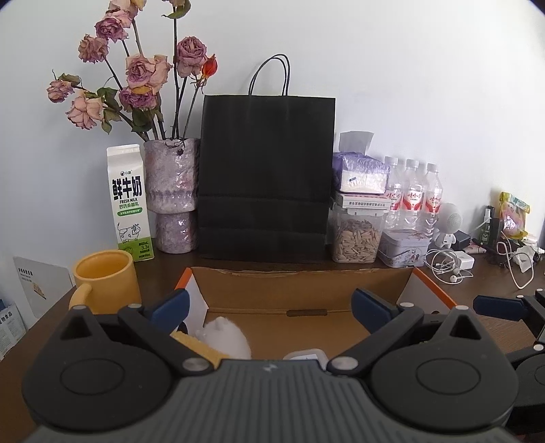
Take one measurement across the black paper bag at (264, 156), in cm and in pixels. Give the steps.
Actual size ~ 24.9 cm
Endpoints: (200, 153), (331, 161)
Size in pixels = sqrt((331 - 200)**2 + (161 - 153)**2) = 131 px
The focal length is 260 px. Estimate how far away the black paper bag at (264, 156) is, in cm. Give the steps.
Distance from the camera = focal length * actual size / size in pixels = 260 * 24.9 / 131 = 49.4 cm
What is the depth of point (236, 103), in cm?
44.3
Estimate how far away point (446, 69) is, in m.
0.473
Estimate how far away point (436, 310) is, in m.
0.270
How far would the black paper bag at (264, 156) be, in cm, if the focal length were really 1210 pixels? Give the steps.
Distance from the camera = focal length * actual size / size in pixels = 1210 * 24.9 / 131 = 230.0 cm
